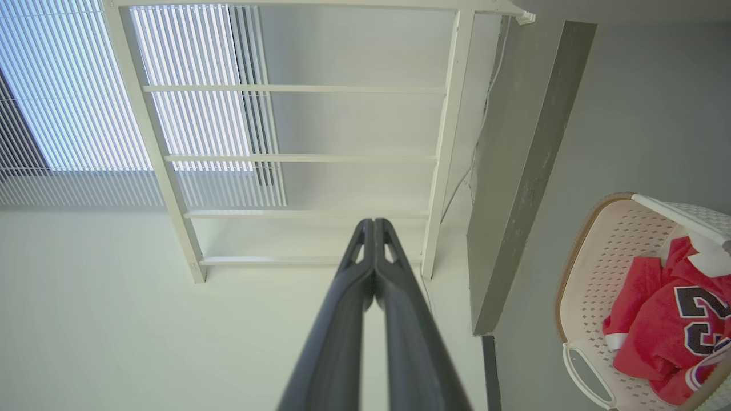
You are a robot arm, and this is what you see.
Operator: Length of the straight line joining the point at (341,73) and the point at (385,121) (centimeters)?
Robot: About 22.7 cm.
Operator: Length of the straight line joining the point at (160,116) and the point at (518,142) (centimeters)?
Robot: About 105.4 cm.
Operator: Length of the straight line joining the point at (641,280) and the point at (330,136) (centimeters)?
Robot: About 92.4 cm.
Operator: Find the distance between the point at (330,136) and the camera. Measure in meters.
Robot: About 1.055 m.
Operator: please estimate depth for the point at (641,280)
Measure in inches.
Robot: About 16.2 in.
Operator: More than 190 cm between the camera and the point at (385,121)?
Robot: No.
